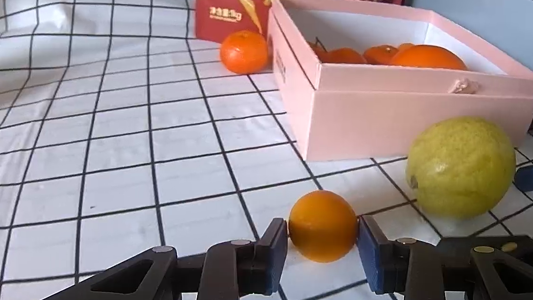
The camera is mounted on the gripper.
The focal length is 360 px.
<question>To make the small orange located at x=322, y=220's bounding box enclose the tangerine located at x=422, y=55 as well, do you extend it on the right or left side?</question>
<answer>right</answer>
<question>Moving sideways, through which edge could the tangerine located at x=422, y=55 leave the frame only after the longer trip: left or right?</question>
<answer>left</answer>
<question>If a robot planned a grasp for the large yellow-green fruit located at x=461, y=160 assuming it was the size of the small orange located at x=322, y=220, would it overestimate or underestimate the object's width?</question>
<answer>underestimate</answer>
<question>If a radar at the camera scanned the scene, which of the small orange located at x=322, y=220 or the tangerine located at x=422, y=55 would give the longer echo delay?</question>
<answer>the tangerine</answer>
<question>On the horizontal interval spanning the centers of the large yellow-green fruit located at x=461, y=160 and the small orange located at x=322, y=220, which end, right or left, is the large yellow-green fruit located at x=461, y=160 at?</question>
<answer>right</answer>
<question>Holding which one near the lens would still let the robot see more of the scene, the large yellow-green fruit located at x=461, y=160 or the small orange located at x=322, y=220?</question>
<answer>the small orange</answer>
